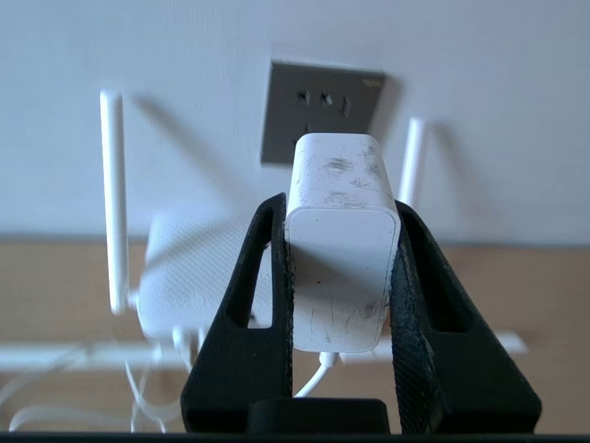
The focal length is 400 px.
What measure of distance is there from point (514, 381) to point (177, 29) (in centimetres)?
28.0

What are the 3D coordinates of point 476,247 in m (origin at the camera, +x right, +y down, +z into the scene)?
(0.202, 0.028, 0.437)

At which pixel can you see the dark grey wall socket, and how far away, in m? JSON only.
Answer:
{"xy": [283, 123], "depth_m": 0.321}

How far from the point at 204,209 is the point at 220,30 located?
0.539 feet

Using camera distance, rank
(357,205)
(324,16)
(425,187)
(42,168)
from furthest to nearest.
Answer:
1. (425,187)
2. (42,168)
3. (324,16)
4. (357,205)

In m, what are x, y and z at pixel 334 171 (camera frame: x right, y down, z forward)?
(0.011, -0.014, 0.114)

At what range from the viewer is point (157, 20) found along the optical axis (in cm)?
26.3

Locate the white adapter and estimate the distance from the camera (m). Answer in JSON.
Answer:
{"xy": [340, 259], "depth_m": 0.107}

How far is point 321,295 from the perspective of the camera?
0.374ft

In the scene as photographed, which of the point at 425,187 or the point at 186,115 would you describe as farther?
the point at 425,187

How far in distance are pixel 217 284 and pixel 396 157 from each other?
199 millimetres

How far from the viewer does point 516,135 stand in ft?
1.233

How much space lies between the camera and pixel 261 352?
3.02 inches

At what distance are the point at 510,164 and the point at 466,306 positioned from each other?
0.376m

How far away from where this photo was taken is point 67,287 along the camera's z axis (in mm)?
349

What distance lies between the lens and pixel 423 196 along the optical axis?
41.9cm

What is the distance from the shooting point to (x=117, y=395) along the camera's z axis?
0.955 ft

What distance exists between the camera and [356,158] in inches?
4.75

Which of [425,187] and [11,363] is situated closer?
[11,363]
